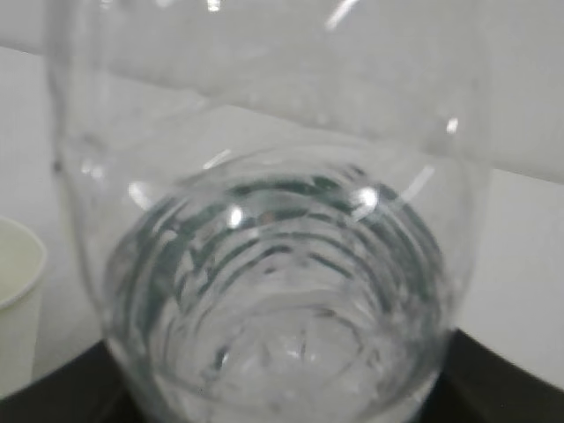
Q: Now determine: point (37,171) or point (545,323), which is farther from the camera?
A) point (545,323)
B) point (37,171)
A: B)
Q: Could you estimate how much farther point (502,253) is from the camera than point (50,349)?
A) 42.0 centimetres
B) 9.8 centimetres
C) 4.7 centimetres
D) 20.3 centimetres
A: B)
Q: How far off is point (466,315) from whoever took this picture?
A) 136.3 centimetres
B) 30.7 centimetres
C) 64.6 centimetres
A: B)
Q: Check whether the distance from the camera to point (543,313) is below 20 centimetres.
A) No
B) Yes
A: A)
Q: Compute the depth of point (522,315) in camera coordinates.
A) 60.1 centimetres
B) 16.0 centimetres
C) 31.0 centimetres
D) 8.3 centimetres
A: C)
Q: Length of the straight line joining point (545,323) and point (522,315)? [centimeters]
A: 1.6 centimetres
